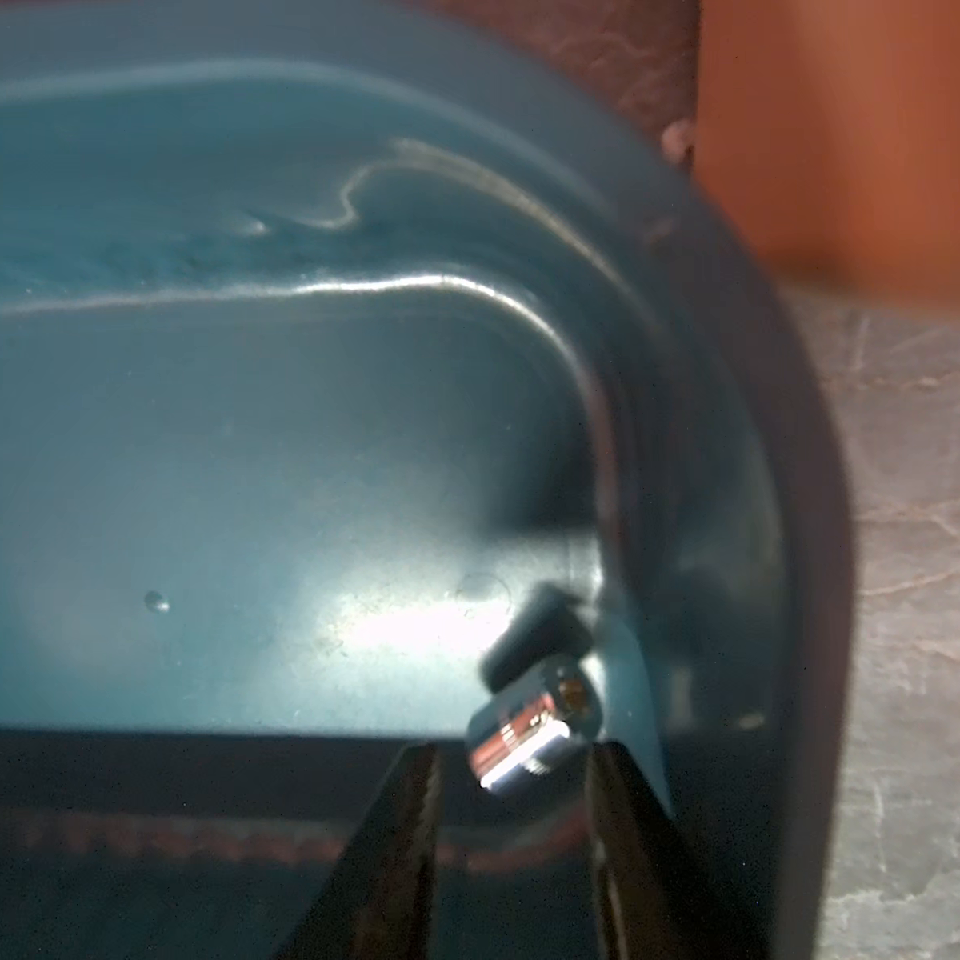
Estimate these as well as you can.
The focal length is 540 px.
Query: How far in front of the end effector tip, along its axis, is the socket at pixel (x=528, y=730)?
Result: 0.7 inches
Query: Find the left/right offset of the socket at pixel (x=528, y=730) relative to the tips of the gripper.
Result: right: 0.2 inches
